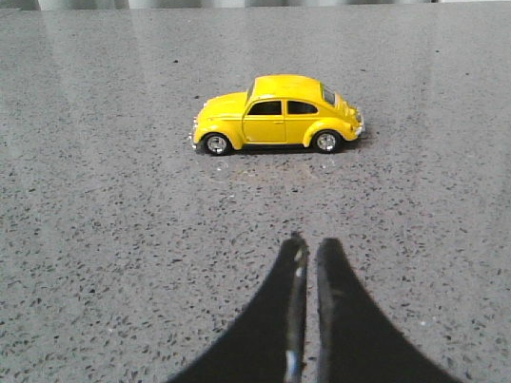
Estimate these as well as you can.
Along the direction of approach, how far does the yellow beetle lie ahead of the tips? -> About 17.2 cm.
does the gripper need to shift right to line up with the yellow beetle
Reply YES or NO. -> NO.
